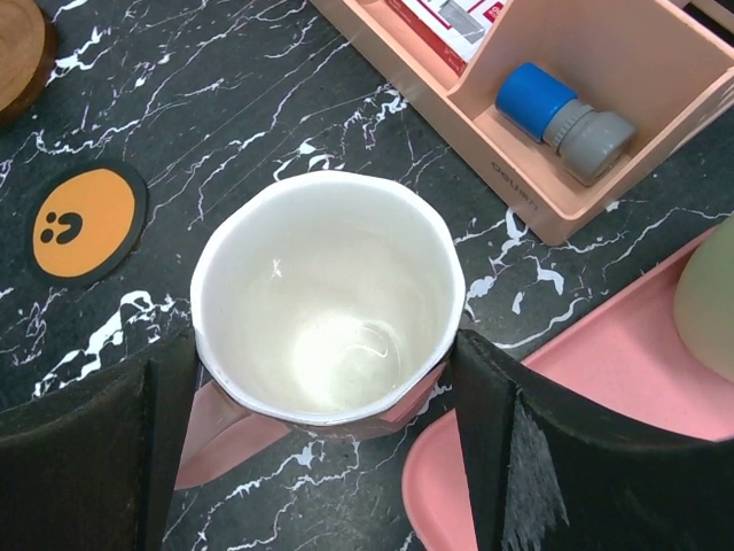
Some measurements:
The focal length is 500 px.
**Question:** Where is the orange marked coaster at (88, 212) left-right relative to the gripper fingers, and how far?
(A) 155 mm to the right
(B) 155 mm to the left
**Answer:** B

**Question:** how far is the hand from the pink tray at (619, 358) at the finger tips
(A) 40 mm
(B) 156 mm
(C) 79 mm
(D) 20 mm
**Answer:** B

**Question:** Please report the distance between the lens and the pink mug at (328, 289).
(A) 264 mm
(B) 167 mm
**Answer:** B

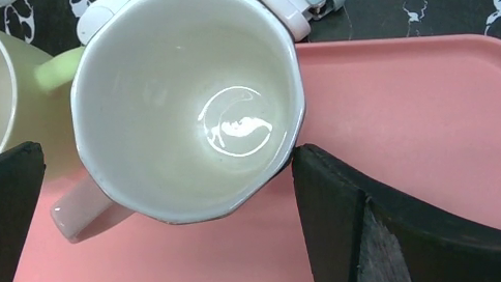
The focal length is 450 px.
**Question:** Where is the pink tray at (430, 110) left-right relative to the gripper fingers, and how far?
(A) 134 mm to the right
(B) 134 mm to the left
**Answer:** A

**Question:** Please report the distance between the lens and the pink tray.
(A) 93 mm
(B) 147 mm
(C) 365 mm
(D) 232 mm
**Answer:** D

